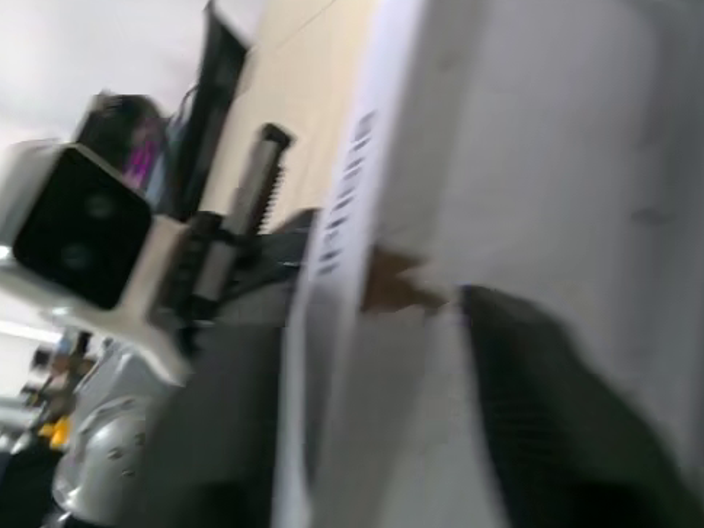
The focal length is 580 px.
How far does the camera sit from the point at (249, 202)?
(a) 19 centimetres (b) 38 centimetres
(a) 19 centimetres
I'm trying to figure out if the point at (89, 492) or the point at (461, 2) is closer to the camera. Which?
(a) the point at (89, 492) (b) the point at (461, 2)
(b) the point at (461, 2)
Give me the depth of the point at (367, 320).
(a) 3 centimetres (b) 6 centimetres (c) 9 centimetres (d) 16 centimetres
(c) 9 centimetres
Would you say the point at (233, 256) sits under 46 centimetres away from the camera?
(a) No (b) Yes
(b) Yes
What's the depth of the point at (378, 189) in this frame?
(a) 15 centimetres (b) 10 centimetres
(b) 10 centimetres
